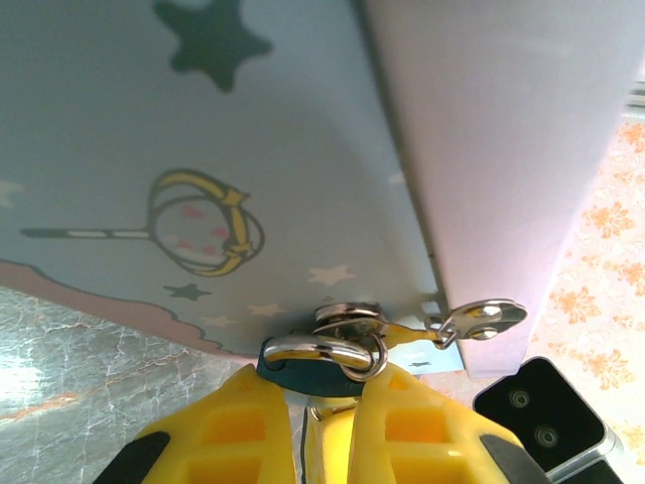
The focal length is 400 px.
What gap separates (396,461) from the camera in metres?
0.058

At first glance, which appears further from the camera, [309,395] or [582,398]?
[582,398]

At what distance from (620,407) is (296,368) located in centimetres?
66.3

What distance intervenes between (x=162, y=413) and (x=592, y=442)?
18.9 centimetres

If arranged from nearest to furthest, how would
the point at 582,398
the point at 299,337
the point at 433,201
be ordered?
the point at 433,201 → the point at 299,337 → the point at 582,398

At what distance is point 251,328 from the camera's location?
0.083 metres

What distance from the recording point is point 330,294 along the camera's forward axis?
0.223ft

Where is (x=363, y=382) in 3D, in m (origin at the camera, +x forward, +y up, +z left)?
(0.081, -0.029, -0.009)

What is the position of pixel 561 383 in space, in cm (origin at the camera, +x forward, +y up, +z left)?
(16.7, -6.0, -10.4)

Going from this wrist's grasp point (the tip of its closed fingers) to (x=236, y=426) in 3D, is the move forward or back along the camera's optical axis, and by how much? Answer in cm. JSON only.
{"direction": "back", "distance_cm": 2.1}

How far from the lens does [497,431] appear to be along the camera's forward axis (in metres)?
0.065

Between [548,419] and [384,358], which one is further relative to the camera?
[548,419]

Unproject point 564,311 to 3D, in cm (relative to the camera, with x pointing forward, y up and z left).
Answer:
(60.7, -10.5, -38.2)

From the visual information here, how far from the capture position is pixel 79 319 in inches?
5.83

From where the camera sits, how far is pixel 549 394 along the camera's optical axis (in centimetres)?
16.8

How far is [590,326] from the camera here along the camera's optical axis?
23.09 inches

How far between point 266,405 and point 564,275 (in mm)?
676

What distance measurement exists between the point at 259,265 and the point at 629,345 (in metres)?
0.688

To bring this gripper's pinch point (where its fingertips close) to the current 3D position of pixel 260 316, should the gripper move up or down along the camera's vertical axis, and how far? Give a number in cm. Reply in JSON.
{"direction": "up", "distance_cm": 2.1}

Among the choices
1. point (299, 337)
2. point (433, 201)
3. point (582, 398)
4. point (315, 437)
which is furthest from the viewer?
point (582, 398)

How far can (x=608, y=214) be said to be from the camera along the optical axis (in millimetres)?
612

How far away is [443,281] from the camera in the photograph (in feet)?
0.207

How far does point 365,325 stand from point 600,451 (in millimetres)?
141

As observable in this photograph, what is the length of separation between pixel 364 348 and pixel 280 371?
0.060 ft

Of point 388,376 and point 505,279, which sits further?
point 388,376

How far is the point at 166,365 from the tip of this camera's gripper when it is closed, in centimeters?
12.3

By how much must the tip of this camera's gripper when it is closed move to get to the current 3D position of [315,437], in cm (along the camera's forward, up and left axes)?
(3.0, -2.6, 0.2)
